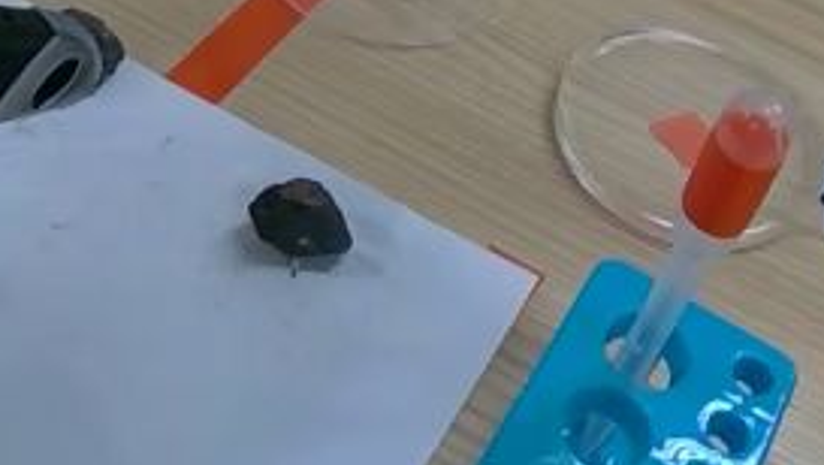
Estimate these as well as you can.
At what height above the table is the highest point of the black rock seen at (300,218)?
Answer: 2.0 cm
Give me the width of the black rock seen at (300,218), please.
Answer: 2.4 cm
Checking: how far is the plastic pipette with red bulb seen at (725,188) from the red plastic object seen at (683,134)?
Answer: 21.1 cm
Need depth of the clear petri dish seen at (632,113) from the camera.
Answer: 40.5 cm
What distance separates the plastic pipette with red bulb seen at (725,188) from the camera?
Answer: 19.5 cm
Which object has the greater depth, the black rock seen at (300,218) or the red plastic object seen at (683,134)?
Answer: The red plastic object
